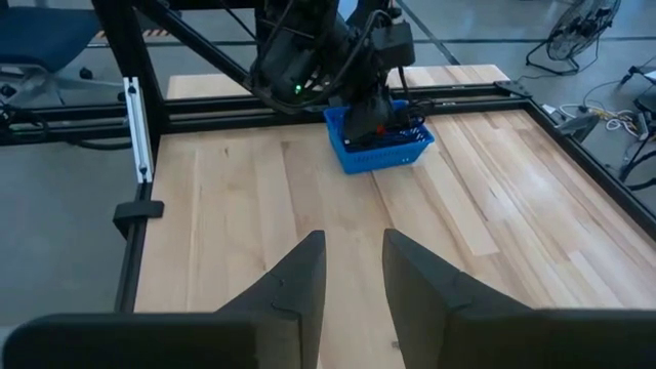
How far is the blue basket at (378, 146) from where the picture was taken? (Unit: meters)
approximately 0.531 m
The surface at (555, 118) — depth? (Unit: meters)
approximately 0.655 m
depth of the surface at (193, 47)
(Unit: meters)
approximately 0.468 m
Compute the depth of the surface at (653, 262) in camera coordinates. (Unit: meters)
approximately 0.468 m
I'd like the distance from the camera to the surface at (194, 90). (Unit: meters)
approximately 0.638 m
